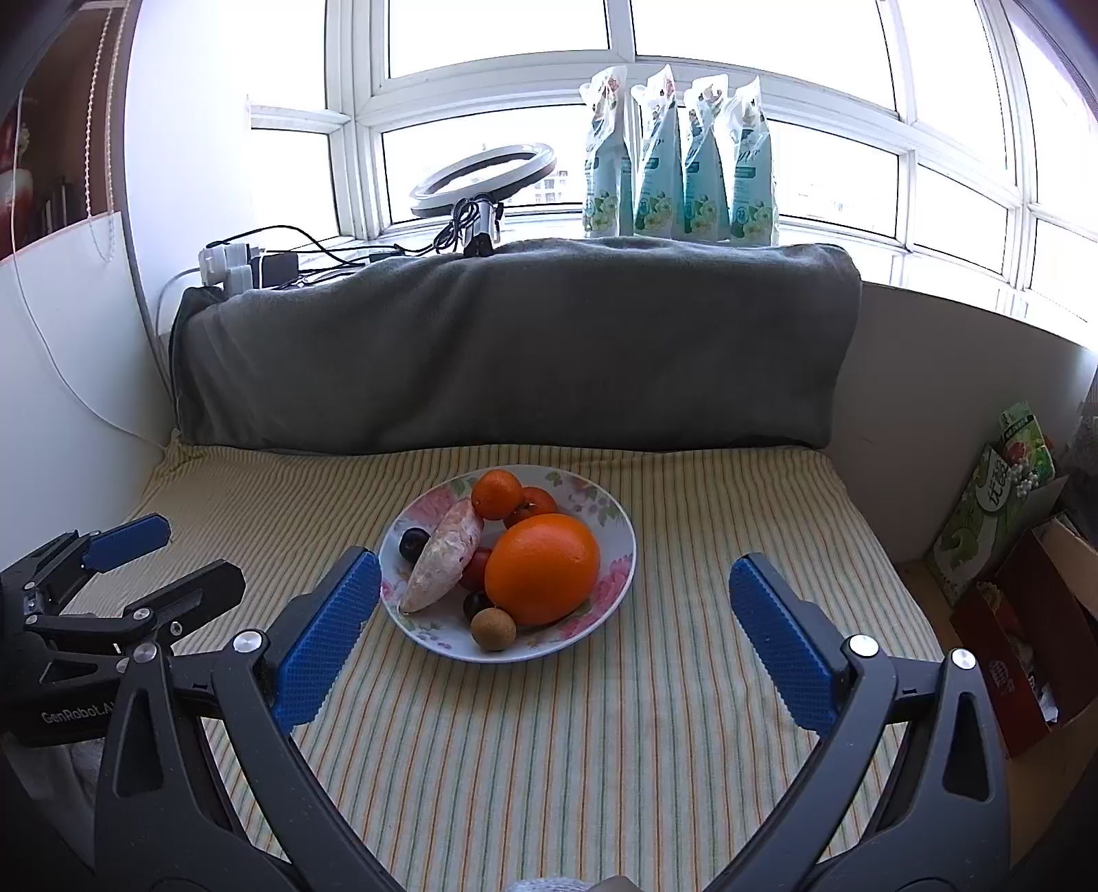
In this photo, would you say the smaller orange located at 497,493 is down or up from the floral plate located at 440,627?
Answer:
Up
Is the smaller orange located at 497,493 thinner than 5 cm across? Reply YES or NO.
Answer:
YES
